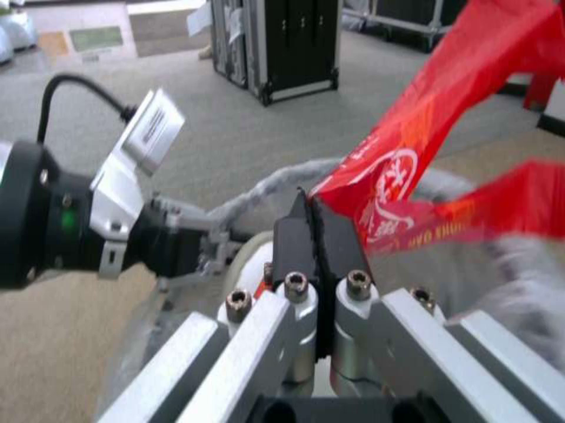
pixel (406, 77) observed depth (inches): 73.8
